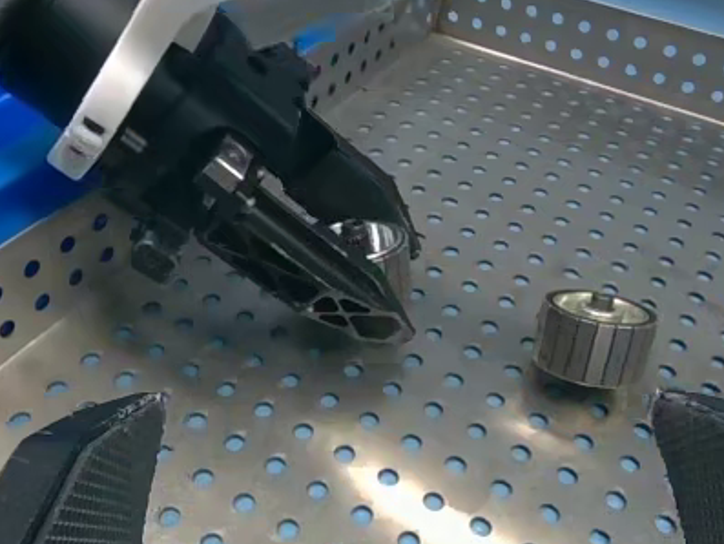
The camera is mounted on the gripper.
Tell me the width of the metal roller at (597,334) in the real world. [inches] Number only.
1.4

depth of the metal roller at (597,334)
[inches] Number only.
9.0

